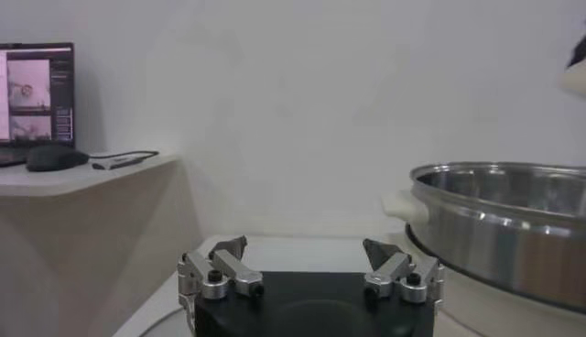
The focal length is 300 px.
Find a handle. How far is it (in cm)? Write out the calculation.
Position in the image: (404, 207)
Edge pixels: (383, 206), (427, 206)
Size in pixels = 427 - 383 = 44 px
Physical size ~ 4.6 cm
Distance from the camera = focal length * physical size / size in pixels = 300 * 4.6 / 44 = 31.4 cm
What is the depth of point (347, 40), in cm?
66.1
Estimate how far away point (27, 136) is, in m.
0.713
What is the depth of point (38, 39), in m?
0.752
